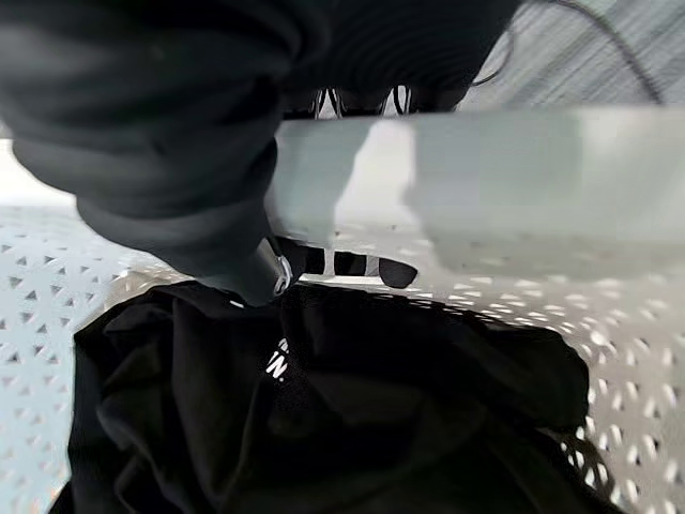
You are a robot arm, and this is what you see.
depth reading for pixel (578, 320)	11.4 cm
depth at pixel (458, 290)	11.3 cm
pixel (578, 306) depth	10.1 cm
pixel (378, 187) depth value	6.6 cm
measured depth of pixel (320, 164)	6.9 cm
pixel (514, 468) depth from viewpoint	11.4 cm
